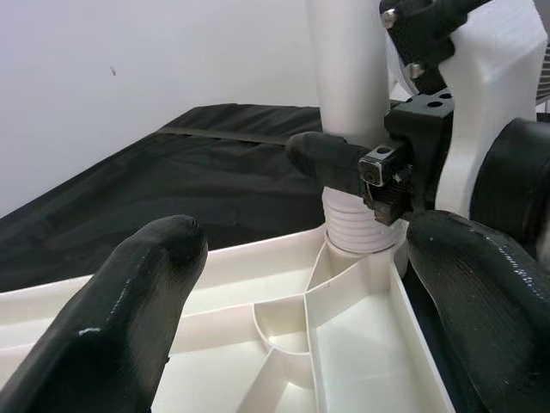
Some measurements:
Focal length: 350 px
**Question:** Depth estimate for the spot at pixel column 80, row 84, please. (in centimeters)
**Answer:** It's roughly 48.7 cm from the lens.

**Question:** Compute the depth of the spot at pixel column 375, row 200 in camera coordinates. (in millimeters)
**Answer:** The camera is 154 mm from the spot at pixel column 375, row 200.

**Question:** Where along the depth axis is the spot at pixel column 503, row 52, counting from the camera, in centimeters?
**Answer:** It's about 10.4 cm away.

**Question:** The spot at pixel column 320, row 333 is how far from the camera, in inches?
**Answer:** I'd say 7.8 in.

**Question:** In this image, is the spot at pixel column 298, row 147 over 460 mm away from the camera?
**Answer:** no

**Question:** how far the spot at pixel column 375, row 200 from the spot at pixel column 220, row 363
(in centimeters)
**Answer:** It comes to 12.7 cm.

